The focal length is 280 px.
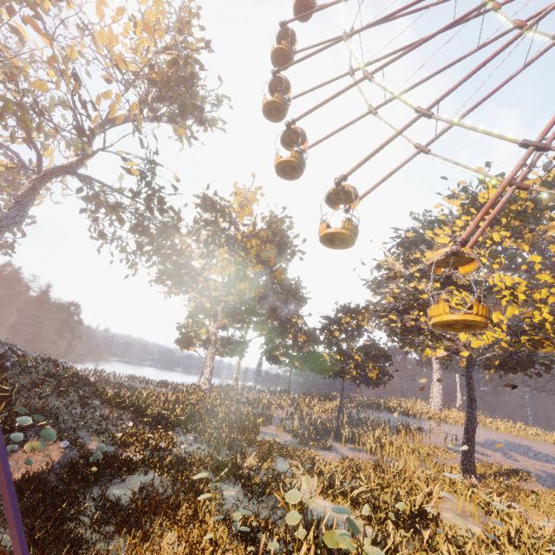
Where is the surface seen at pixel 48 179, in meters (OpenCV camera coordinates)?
(-15.56, -6.64, 18.89)

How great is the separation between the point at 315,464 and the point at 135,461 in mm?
8526

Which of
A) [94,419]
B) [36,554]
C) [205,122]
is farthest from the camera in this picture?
[205,122]

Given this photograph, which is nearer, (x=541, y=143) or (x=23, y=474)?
(x=541, y=143)

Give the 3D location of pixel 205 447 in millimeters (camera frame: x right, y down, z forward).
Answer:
(-4089, 9689, 15859)

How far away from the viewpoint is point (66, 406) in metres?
14.3

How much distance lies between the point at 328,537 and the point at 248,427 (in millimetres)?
20925

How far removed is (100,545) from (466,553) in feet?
34.2

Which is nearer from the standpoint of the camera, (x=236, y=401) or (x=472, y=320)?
(x=472, y=320)

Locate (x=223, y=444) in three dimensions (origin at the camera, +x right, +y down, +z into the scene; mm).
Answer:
(-3029, 9329, 15508)

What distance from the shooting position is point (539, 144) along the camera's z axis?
930 centimetres

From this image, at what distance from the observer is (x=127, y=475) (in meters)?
10.8

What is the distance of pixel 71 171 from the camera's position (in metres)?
20.4

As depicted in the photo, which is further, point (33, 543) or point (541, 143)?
point (541, 143)

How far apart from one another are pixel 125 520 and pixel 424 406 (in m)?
60.3

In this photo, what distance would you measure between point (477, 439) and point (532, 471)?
309 inches

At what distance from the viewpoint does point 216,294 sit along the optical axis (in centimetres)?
3825

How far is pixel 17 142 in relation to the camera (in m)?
24.6

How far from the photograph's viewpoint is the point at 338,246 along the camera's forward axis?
41.6ft

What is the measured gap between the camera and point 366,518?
985 cm

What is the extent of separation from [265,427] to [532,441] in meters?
35.5

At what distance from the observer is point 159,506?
8969mm

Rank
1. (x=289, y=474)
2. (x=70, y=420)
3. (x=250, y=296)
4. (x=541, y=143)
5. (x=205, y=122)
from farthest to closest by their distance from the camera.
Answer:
(x=250, y=296) → (x=205, y=122) → (x=70, y=420) → (x=289, y=474) → (x=541, y=143)
